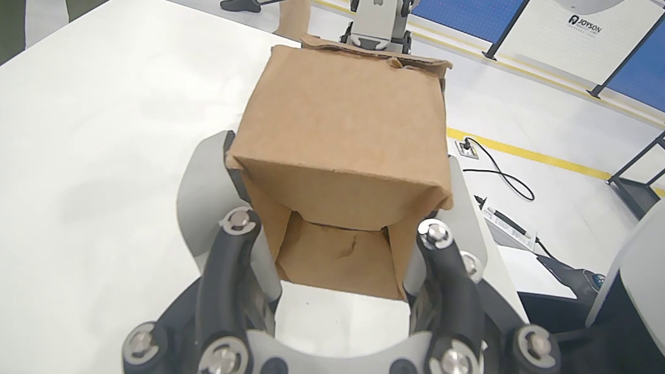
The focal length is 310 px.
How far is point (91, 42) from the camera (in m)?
0.385
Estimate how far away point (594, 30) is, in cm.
302.2
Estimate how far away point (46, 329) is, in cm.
17.4
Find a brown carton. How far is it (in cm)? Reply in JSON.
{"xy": [338, 150], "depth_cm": 10.5}
